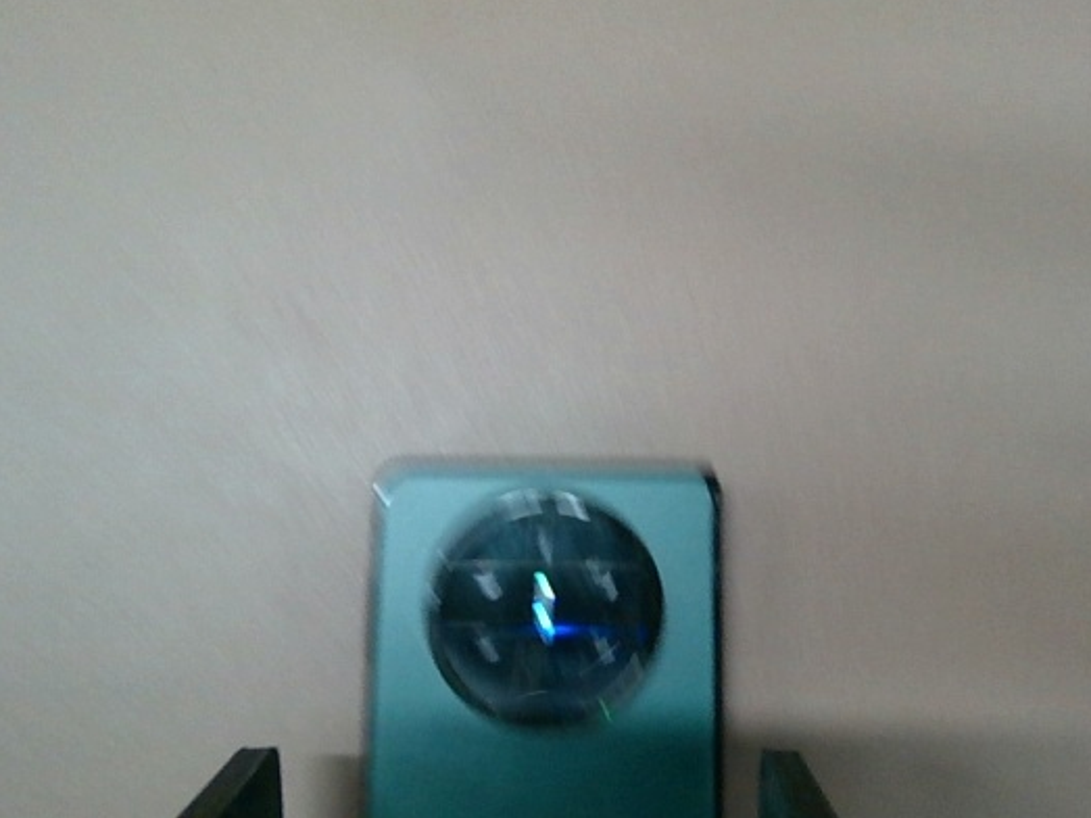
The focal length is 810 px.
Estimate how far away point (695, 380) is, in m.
0.18
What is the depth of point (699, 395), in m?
0.18
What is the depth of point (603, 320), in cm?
18.2
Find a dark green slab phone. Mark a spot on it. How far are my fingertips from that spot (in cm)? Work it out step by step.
Where the fingertips would meet: at (521, 767), depth ≈ 16.4 cm
Dark green slab phone: at (545, 756), depth ≈ 15.7 cm
Forward = object depth - fingertip depth = 15.7 - 16.4 = -0.7 cm
Right of the fingertips ≈ 0.5 cm
Down from the fingertips ≈ -0.5 cm
Distance = √(forward² + right² + down²) = √((-0.7)² + 0.5² + (-0.5)²) = 1.0 cm
